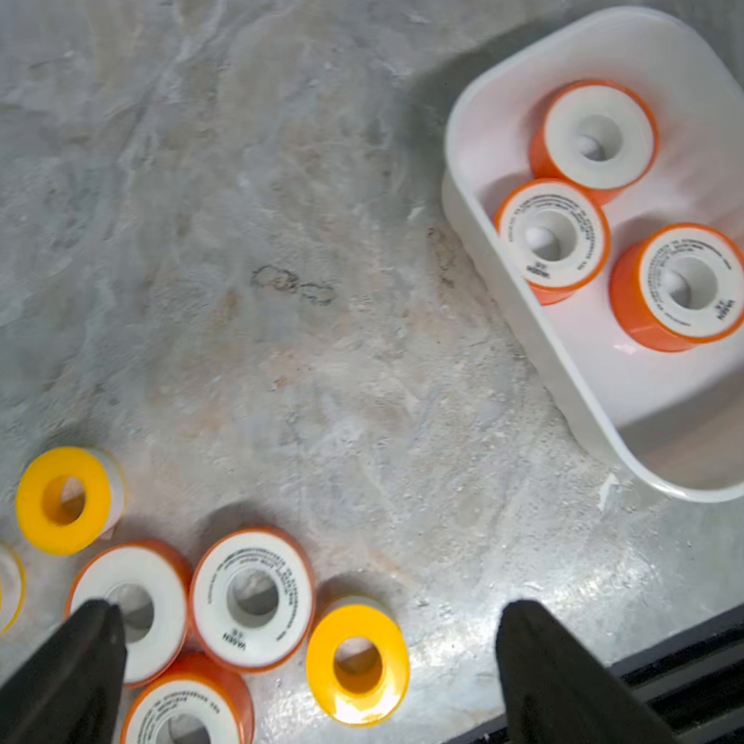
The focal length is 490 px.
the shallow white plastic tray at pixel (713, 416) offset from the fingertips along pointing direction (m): 0.186
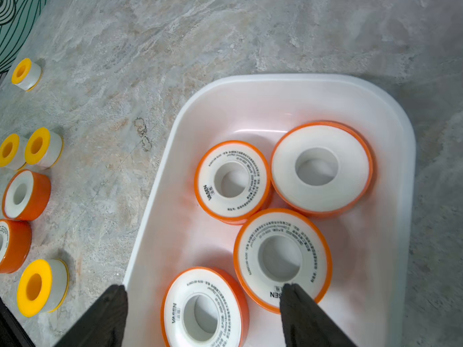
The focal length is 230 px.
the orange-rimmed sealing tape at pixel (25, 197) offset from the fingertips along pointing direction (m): 0.213
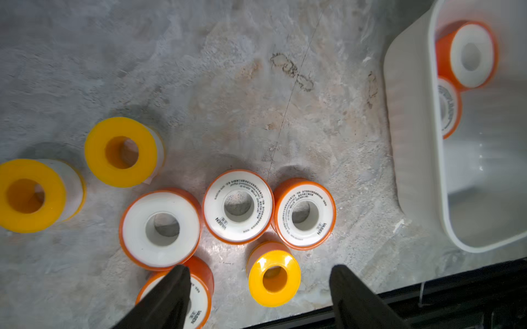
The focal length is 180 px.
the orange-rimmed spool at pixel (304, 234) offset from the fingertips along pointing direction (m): 0.090
